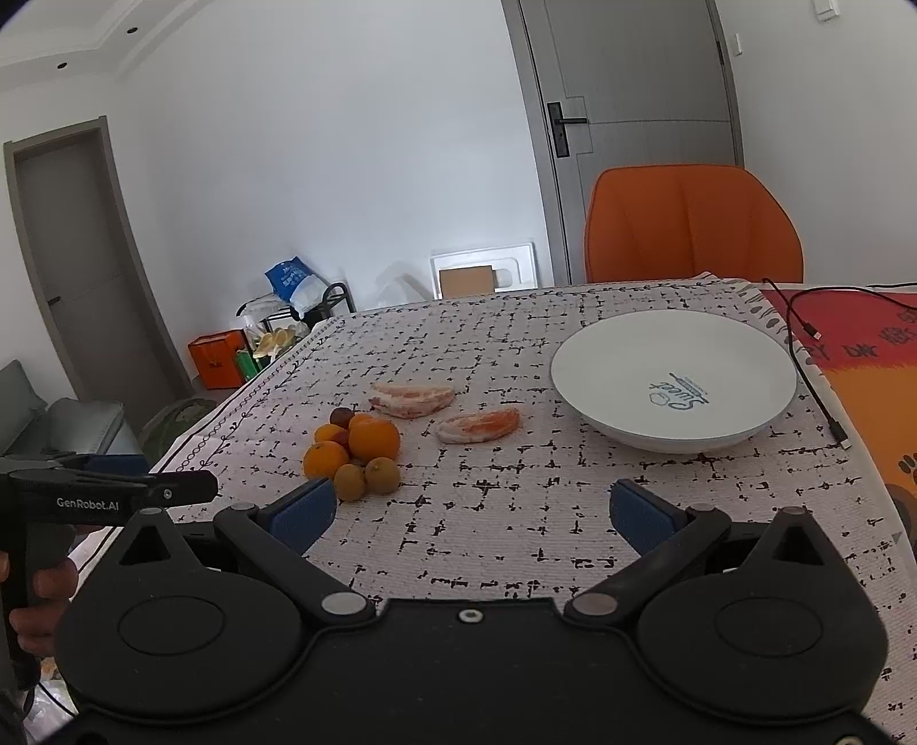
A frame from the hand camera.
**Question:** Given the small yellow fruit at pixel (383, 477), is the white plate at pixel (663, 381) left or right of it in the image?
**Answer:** right

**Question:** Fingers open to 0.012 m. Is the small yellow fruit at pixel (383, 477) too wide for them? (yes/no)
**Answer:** yes

